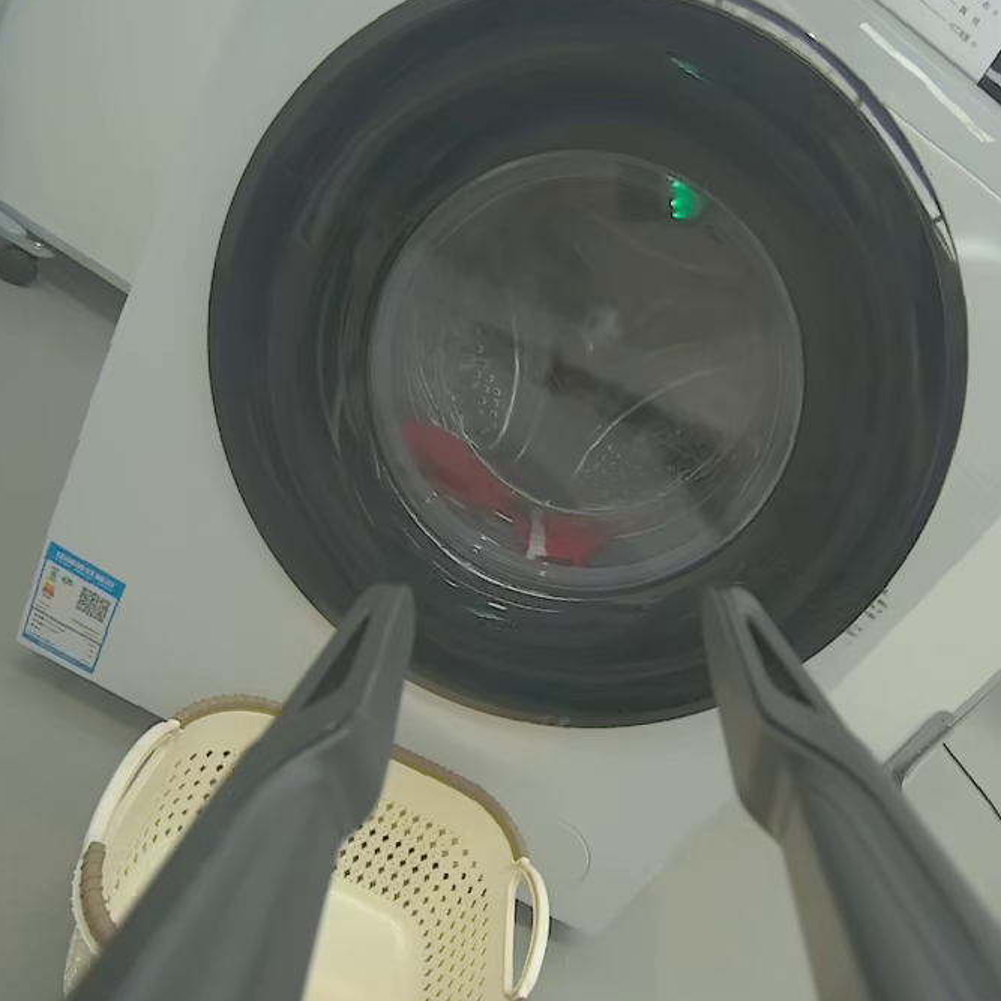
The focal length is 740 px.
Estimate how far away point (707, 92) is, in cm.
42.0
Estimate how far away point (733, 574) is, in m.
0.533
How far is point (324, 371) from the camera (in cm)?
50.1
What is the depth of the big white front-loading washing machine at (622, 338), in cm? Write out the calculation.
Physical size ≈ 59.7 cm
Edge pixels: (192, 121), (989, 524)
Size in the image = √((989 − 192)² + (524 − 121)²) = 893 px
Distance from the camera = focal length × physical size / size in the image = 740 × 59.7 / 893 = 49.5 cm
